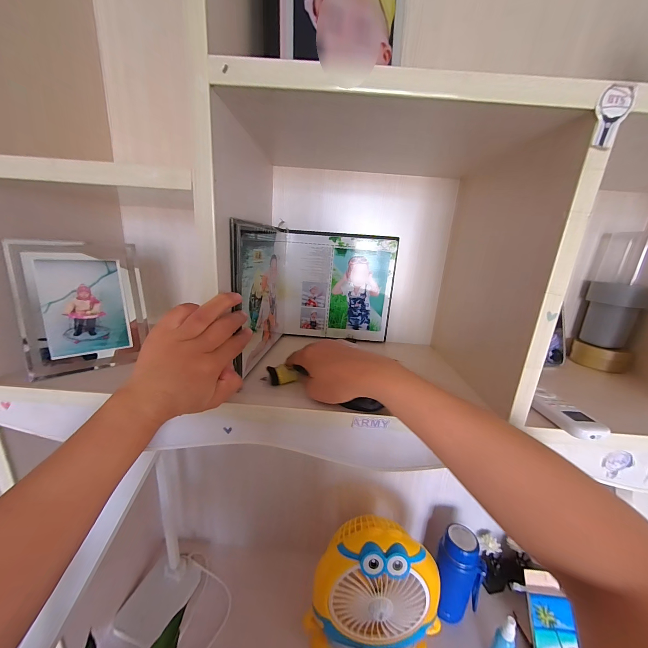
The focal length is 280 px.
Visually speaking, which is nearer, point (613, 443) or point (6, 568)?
point (6, 568)

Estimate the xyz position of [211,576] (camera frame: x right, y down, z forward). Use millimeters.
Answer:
(-261, 583, 637)

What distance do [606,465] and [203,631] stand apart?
0.768 meters

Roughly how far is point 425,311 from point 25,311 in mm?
579

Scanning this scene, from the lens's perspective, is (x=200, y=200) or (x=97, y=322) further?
(x=97, y=322)

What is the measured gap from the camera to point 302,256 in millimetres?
492

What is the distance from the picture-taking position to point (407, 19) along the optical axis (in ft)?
1.319

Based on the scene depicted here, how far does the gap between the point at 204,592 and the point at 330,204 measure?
2.844 feet

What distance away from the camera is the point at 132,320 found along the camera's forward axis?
387 mm

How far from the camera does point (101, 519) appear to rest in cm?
41.6

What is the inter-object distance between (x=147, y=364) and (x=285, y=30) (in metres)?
0.383

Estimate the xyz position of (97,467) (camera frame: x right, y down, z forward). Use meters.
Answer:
(-0.188, 0.120, 0.229)

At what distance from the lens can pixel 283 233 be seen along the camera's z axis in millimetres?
470

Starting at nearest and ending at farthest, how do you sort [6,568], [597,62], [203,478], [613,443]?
[6,568]
[613,443]
[597,62]
[203,478]

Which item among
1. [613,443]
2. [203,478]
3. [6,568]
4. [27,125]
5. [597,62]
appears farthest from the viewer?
[203,478]

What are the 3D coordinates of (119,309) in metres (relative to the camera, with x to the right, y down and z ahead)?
(-0.279, -0.020, 0.377)

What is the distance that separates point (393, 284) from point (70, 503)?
1.649 feet

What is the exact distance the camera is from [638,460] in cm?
31.6

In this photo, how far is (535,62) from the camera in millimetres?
430

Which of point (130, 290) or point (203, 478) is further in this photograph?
point (203, 478)

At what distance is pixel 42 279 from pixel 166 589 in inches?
27.15

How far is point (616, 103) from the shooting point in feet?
0.718

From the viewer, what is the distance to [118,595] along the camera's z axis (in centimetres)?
56.1
